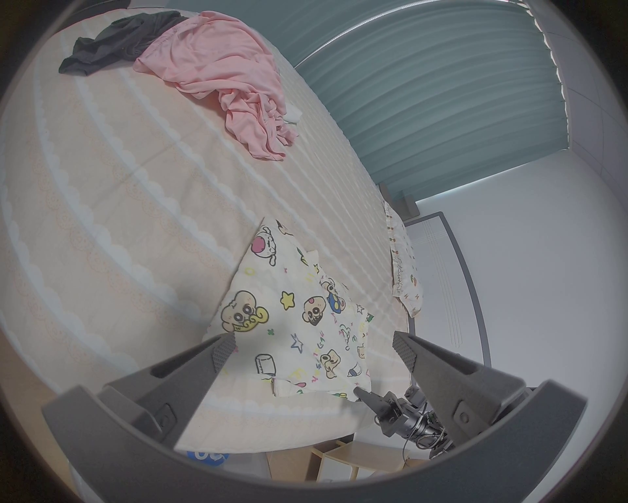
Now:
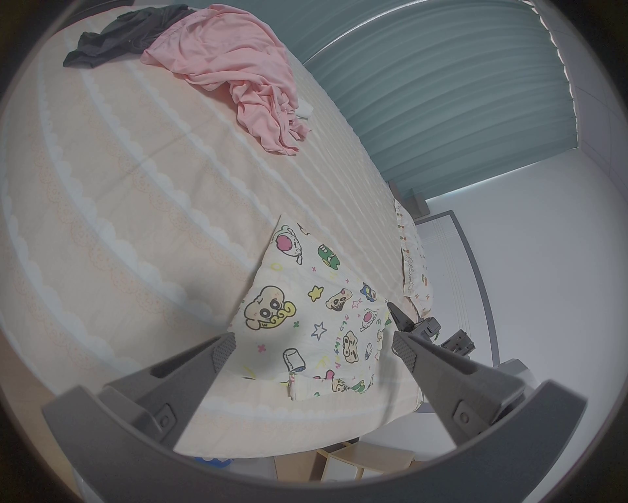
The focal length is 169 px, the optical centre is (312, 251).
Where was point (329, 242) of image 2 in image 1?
[314, 244]
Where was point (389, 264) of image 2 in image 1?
[377, 265]
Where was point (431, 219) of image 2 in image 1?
[420, 221]
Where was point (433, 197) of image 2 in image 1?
[423, 199]
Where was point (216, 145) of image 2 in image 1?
[205, 153]
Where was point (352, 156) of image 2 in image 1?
[341, 160]
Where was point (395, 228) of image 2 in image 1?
[384, 229]
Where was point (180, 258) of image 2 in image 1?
[170, 261]
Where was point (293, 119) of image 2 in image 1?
[281, 125]
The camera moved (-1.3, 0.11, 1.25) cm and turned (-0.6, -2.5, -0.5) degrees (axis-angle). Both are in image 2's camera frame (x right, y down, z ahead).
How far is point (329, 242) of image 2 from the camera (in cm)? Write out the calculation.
In image 1: (314, 244)
Lens distortion: small
Without the rotation = (314, 244) rotated by (0.6, 2.5, 0.5) degrees = (321, 242)
Parallax in x = 321 - 329 = -8 px, too small to triangulate
Depth: about 34.0 cm
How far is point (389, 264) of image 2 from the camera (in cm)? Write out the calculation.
In image 1: (377, 265)
Lens distortion: small
Without the rotation = (377, 265) rotated by (0.6, 2.5, 0.5) degrees = (385, 264)
Parallax in x = 385 - 389 = -4 px, too small to triangulate
Depth: about 65.1 cm
